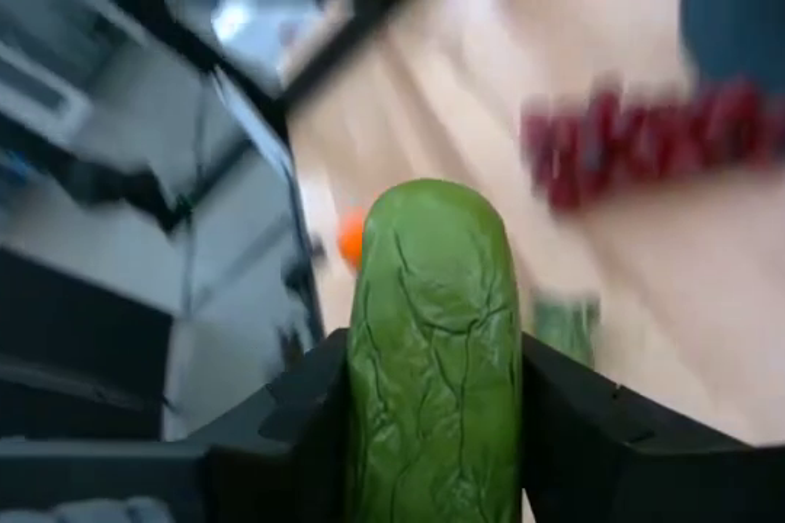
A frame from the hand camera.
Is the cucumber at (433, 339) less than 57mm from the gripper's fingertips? yes
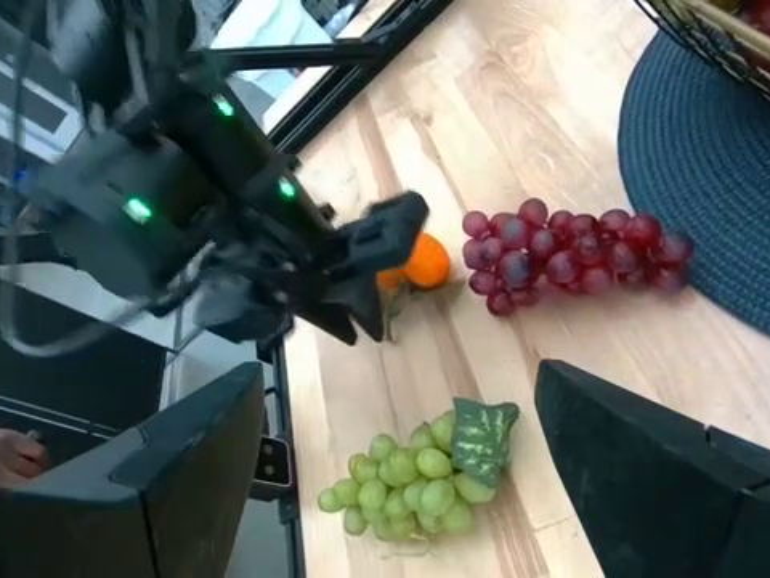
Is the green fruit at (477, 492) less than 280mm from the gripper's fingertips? yes
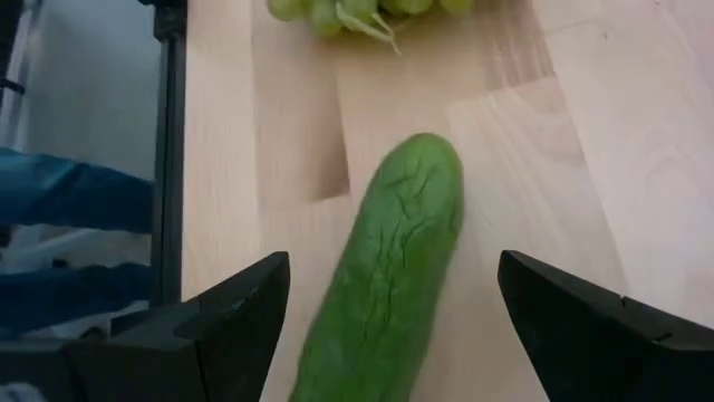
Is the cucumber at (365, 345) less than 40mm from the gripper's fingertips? yes
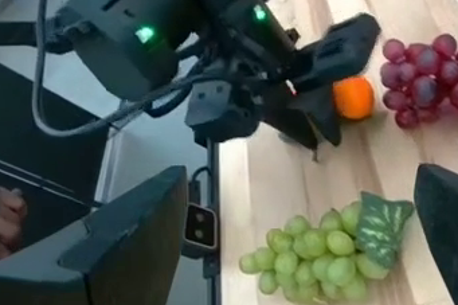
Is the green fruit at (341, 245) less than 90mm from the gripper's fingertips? no
